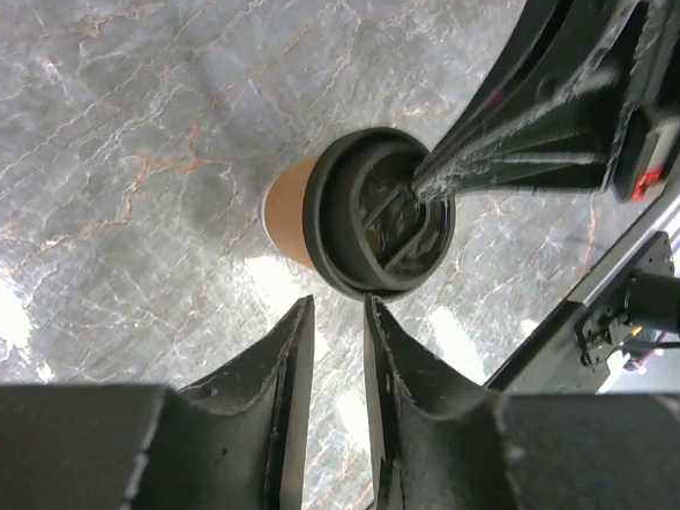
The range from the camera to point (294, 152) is 11.7 inches.
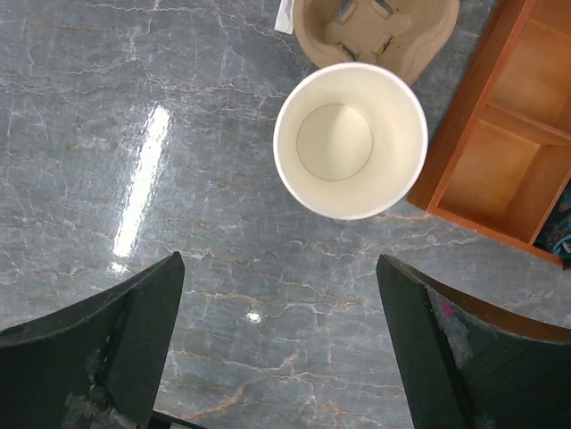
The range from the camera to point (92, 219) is 12.8 inches.
